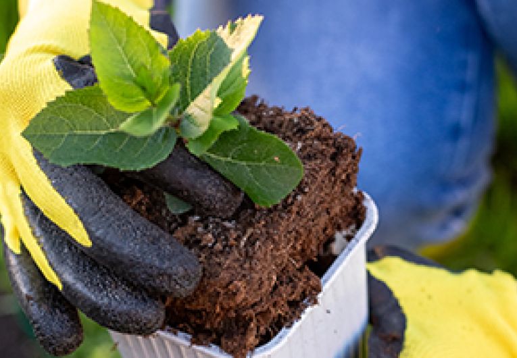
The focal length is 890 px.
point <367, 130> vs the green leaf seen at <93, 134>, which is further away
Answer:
I think point <367, 130>.
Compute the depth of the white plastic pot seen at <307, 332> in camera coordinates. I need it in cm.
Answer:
About 37.9 centimetres.
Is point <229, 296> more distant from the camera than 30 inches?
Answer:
No
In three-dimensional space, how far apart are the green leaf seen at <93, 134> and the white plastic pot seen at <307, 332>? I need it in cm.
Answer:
My estimate is 12.4 centimetres.
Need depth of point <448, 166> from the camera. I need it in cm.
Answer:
Roughly 56.4 centimetres.
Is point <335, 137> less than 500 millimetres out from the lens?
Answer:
Yes
